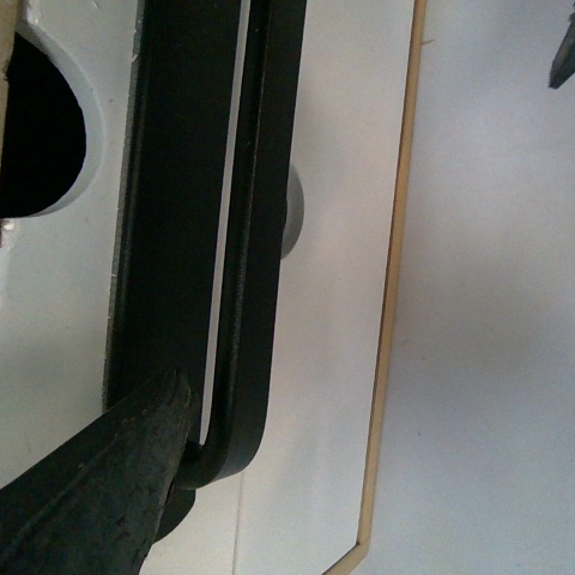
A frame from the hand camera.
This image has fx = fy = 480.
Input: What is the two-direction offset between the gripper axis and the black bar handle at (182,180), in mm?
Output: Move 45 millimetres to the left and 36 millimetres up.
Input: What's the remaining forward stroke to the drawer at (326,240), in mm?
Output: 106 millimetres ahead.
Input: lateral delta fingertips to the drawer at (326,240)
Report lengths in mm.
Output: About 13 millimetres to the left.
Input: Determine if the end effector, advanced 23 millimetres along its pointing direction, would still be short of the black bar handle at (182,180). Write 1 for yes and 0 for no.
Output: 1
